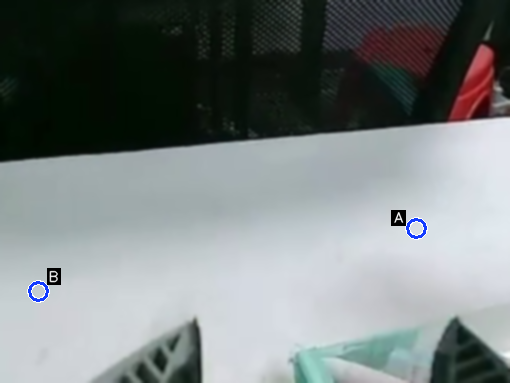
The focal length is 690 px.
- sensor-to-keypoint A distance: 420 millimeters
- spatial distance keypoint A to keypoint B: 222 millimeters
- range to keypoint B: 369 millimeters
